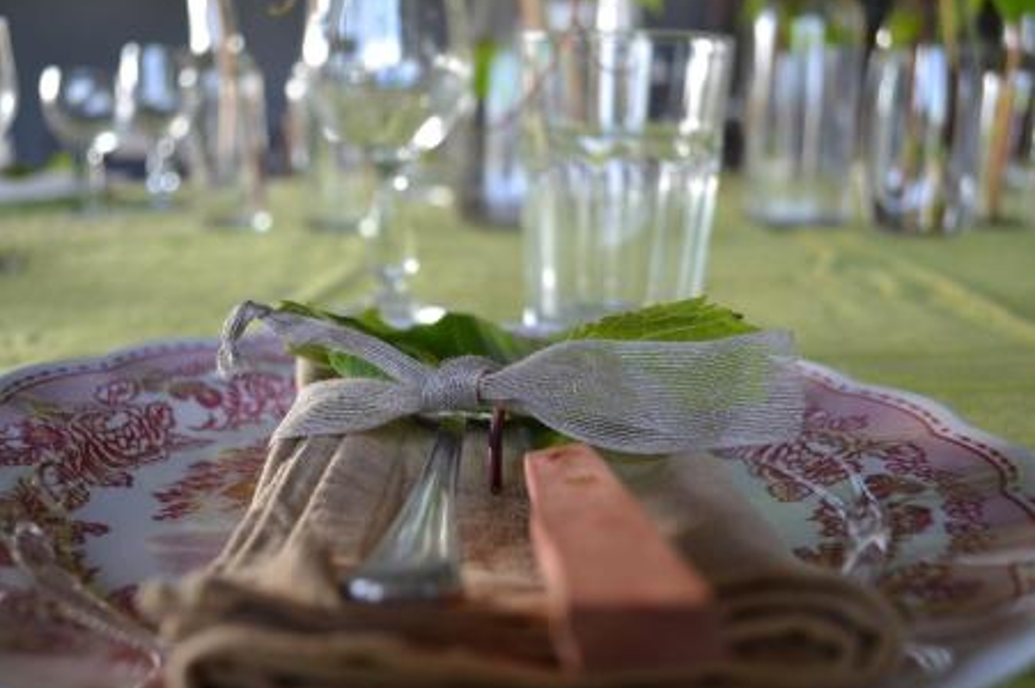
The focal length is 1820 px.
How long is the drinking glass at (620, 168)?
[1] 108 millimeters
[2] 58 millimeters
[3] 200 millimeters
1
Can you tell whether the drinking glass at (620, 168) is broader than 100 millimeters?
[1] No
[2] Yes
1
